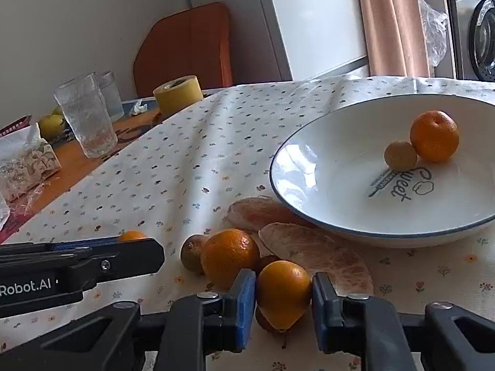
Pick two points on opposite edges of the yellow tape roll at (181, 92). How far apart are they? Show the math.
Physical span ≈ 7.8 cm
Opposite edges: (157, 104), (199, 85)
Span in pixels = √((199 − 157)² + (104 − 85)²) = 46 px
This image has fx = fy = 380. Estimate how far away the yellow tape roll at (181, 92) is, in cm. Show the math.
Depth = focal length × physical span ÷ span in pixels = 380 × 7.8 ÷ 46 = 64.4 cm
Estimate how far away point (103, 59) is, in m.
1.239
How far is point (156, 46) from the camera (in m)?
1.278
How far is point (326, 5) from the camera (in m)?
1.086
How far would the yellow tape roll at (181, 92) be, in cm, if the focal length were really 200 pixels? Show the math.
Depth = focal length × physical span ÷ span in pixels = 200 × 7.8 ÷ 46 = 33.9 cm
